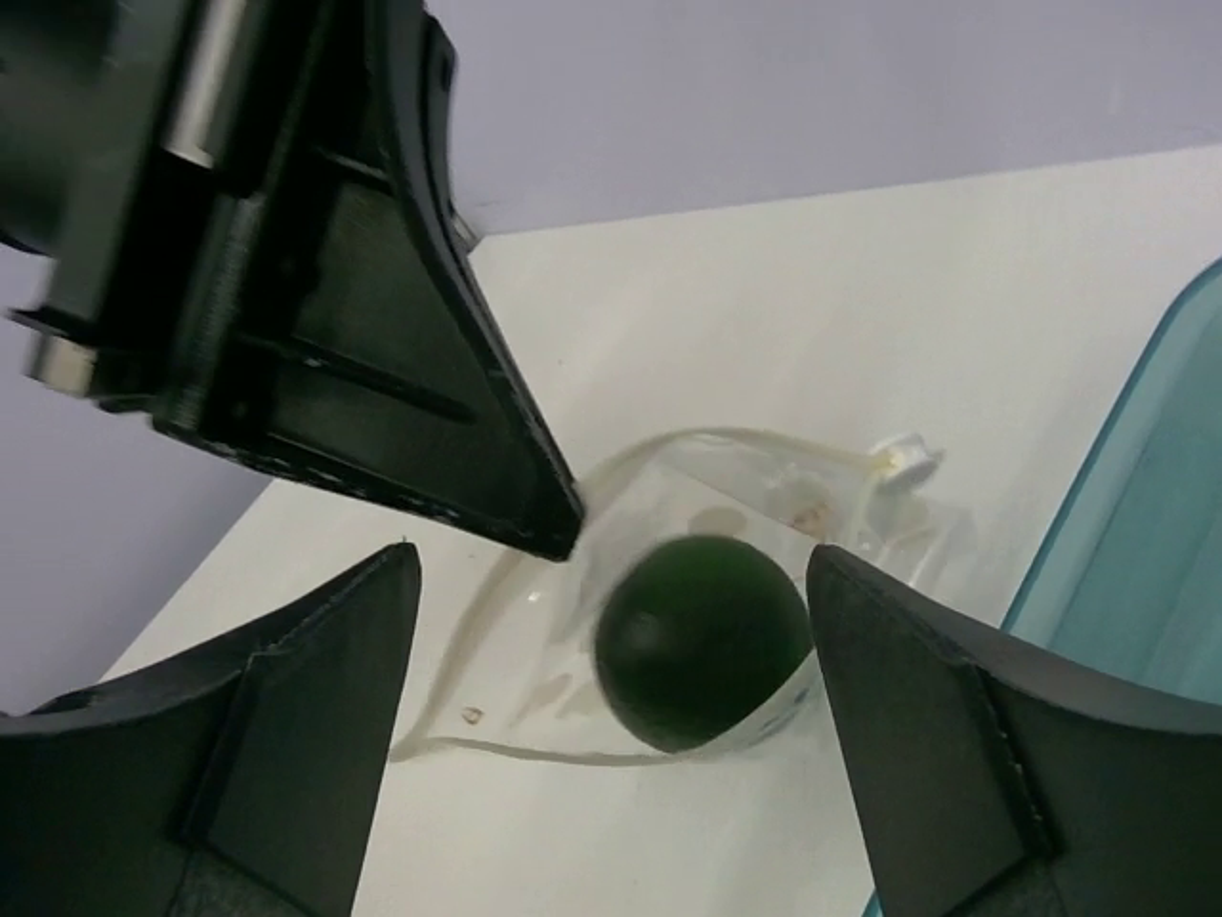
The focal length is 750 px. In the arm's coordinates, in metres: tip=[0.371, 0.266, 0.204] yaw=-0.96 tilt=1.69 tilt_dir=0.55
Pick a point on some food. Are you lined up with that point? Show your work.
Food: at (701, 631)
Where the gripper would land if lowered straight down: (690, 662)
Gap right in the picture ≈ 0.004 m
Gap up in the picture ≈ 0.006 m
Picture right, in the arm's axes = (cos(yaw), sin(yaw)) = (cos(-0.96), sin(-0.96)) = (0.574, -0.819)
Picture up, in the arm's axes = (-sin(yaw), cos(yaw)) = (0.819, 0.574)
Move = gap right * picture right + gap up * picture up = 0.004 * (0.574, -0.819) + 0.006 * (0.819, 0.574) = (0.007, 0.000) m
Goal = tip + move = (0.371, 0.266) + (0.007, 0.000) = (0.378, 0.266) m
Length of the move = sqrt(0.007^2 + 0.000^2) = 0.007 m
Lined up (within 0.02 m)? 0.007 < 0.02, so yes
